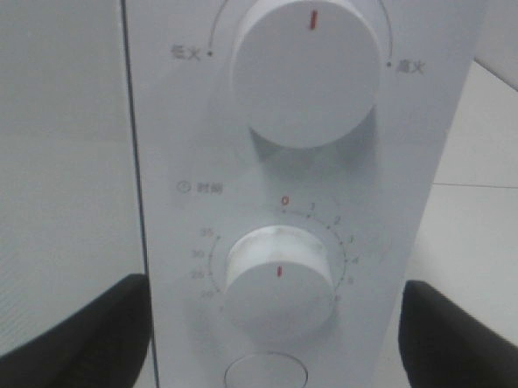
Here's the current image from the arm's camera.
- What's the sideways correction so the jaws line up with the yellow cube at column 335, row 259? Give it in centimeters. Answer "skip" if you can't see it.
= skip
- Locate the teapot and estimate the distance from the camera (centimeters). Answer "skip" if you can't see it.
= skip
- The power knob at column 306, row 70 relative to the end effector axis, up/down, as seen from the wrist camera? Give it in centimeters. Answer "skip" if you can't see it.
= 6.3 up
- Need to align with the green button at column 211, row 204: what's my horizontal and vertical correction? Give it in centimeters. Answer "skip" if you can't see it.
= skip
